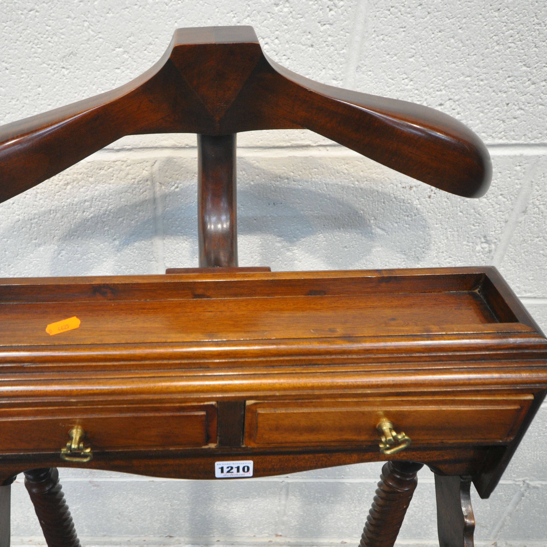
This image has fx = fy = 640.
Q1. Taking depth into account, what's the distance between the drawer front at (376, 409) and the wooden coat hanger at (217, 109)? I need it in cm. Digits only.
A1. 25.5

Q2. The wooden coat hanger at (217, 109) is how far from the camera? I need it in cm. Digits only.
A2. 46.8

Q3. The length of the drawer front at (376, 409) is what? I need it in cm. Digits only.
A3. 21.3

